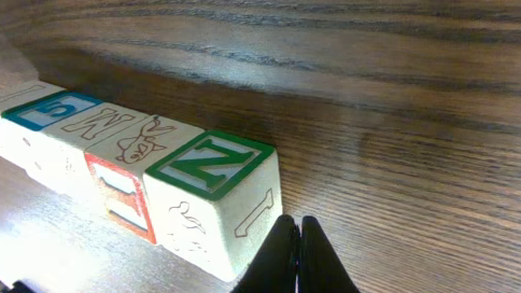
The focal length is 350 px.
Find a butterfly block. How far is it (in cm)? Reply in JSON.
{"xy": [213, 190], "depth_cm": 9.5}
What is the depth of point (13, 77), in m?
0.202
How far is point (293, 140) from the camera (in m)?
0.107
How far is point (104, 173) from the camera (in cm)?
11.5
